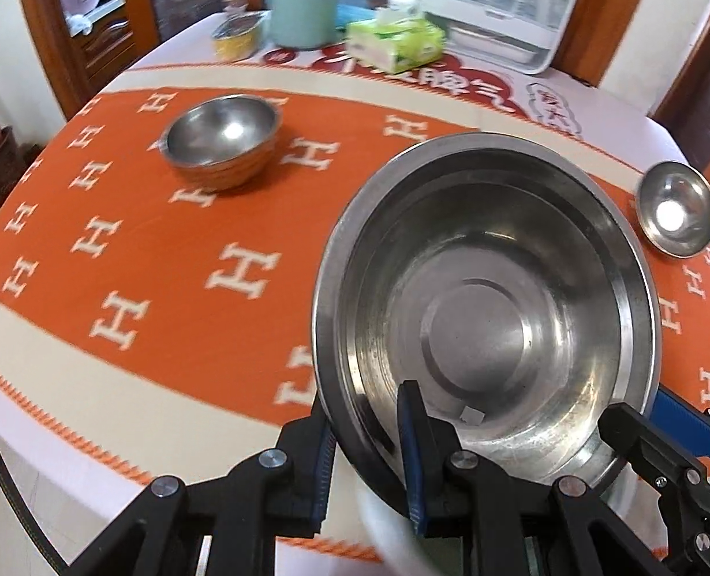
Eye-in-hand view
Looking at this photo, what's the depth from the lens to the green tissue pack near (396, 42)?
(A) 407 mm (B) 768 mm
(A) 407 mm

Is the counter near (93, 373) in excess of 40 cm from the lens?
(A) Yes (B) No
(B) No

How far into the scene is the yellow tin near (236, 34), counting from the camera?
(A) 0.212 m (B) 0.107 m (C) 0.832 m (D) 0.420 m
(D) 0.420 m

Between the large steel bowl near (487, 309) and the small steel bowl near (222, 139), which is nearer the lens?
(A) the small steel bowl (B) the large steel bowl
(B) the large steel bowl

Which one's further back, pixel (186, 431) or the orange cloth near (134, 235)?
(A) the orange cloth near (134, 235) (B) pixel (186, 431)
(A) the orange cloth near (134, 235)

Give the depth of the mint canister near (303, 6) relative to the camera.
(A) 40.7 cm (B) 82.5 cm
(A) 40.7 cm

